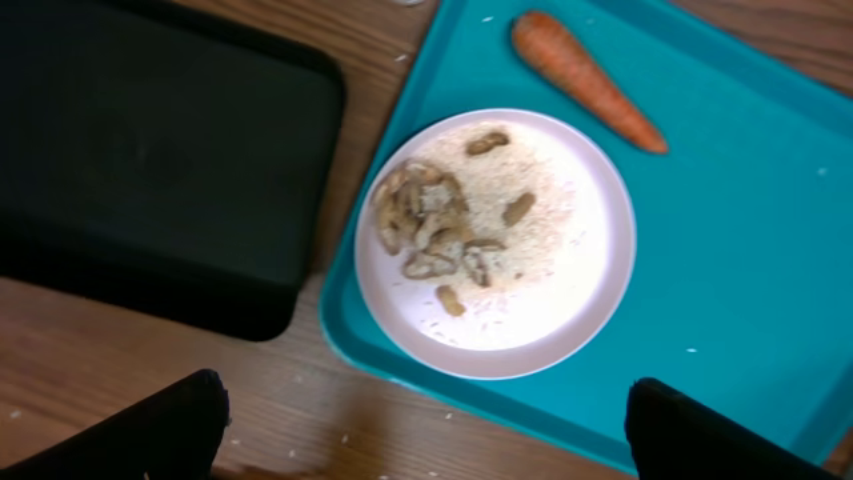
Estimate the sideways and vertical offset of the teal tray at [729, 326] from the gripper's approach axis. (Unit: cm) Right 22.9 cm, down 12.9 cm.
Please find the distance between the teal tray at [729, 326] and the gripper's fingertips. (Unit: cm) 32.6 cm.
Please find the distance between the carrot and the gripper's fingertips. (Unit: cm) 22.7 cm.
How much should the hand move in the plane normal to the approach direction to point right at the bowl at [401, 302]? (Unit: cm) Left 1.8 cm, down 10.3 cm.
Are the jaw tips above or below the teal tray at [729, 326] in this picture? Below.
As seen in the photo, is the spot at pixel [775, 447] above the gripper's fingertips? No.
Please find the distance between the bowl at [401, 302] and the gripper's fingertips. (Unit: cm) 21.6 cm.
